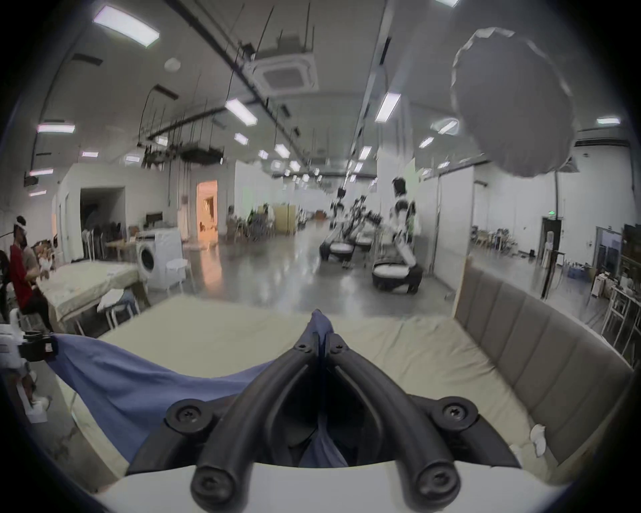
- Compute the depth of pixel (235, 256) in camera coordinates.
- ~4.59 m
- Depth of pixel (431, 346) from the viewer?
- ~0.76 m
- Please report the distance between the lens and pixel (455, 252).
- ~2.39 m
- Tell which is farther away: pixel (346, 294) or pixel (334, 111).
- pixel (334, 111)
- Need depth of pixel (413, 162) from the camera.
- ~3.08 m
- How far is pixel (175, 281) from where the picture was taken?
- ~2.40 m
